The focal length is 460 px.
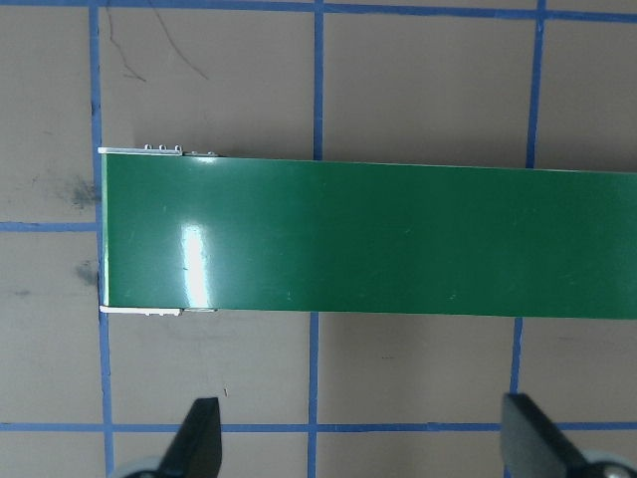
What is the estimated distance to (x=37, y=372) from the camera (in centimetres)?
53.1

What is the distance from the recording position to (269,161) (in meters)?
0.45

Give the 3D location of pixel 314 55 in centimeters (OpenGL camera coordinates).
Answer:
(-1.1, 19.8, -50.5)

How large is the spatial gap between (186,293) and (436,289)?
250 mm

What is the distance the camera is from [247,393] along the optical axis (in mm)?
542

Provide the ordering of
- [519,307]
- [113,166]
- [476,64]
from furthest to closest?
[476,64], [519,307], [113,166]

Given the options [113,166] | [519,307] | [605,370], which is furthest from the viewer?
[605,370]

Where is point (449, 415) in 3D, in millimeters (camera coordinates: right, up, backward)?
(151, -216, -553)

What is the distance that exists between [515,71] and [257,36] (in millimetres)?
288

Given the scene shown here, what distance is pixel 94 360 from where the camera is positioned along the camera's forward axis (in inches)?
20.93

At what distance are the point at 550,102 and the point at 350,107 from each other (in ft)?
0.74

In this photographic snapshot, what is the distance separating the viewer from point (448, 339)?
54.3cm

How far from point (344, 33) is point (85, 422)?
0.54m

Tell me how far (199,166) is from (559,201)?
35.9 cm

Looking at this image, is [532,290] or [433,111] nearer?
[532,290]

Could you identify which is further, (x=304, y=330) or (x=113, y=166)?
(x=304, y=330)

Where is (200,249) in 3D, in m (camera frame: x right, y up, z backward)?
(-0.122, -0.013, -0.454)

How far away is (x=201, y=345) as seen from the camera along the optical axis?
0.53 meters

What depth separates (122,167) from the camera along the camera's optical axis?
0.44 metres

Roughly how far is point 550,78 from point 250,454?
21.97 inches

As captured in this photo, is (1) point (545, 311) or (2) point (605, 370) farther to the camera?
(2) point (605, 370)

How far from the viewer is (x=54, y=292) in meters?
0.52

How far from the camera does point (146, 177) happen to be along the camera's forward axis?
44.4cm
